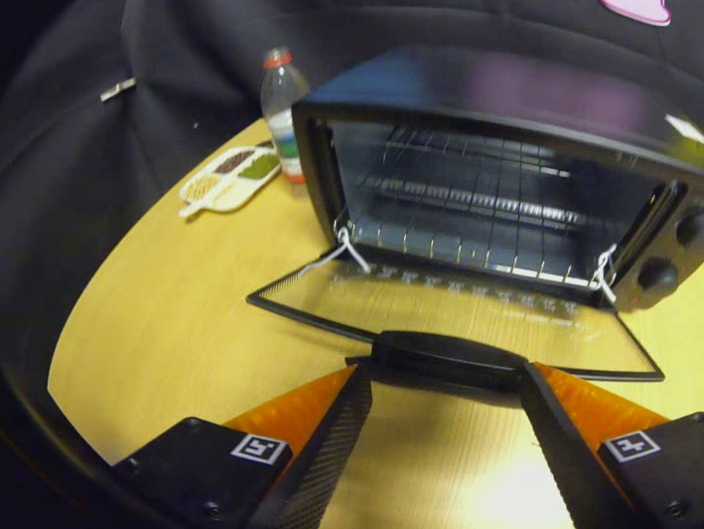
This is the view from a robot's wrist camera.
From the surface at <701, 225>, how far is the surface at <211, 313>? The distance separating the surface at <701, 225> and the surface at <211, 313> is roughly 460 millimetres.
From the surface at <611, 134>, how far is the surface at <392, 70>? The distance separating the surface at <611, 134> and the surface at <392, 70> is roughly 181 millimetres.
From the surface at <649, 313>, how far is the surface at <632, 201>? The distance separating the surface at <649, 313> and the surface at <632, 201> is roughly 148 millimetres.
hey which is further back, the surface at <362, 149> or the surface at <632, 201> Given the surface at <362, 149> and the surface at <632, 201>, the farther one from the lens is the surface at <362, 149>.
